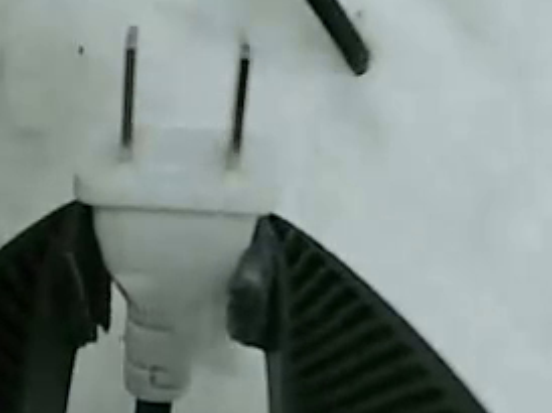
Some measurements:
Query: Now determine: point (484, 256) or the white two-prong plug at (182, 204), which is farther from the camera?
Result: point (484, 256)
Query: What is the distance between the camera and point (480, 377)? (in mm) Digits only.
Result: 194
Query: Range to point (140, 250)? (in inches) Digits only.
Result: 5.1
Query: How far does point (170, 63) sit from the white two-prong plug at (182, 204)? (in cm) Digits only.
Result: 6.4
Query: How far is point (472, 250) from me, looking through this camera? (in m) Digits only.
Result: 0.186
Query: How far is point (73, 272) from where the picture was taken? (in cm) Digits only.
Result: 12.0
